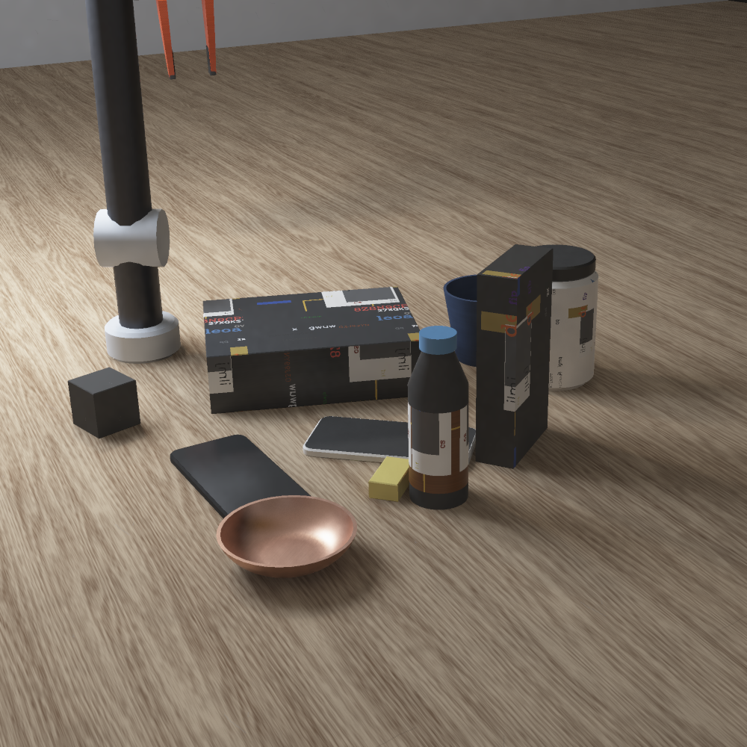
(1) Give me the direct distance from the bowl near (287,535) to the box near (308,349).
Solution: About 26.0 cm
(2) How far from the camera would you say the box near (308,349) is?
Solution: About 118.6 cm
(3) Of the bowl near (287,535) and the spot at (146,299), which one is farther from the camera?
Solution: The spot at (146,299)
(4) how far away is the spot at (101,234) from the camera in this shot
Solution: About 127.4 cm
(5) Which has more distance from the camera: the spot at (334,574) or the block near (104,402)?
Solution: The block near (104,402)
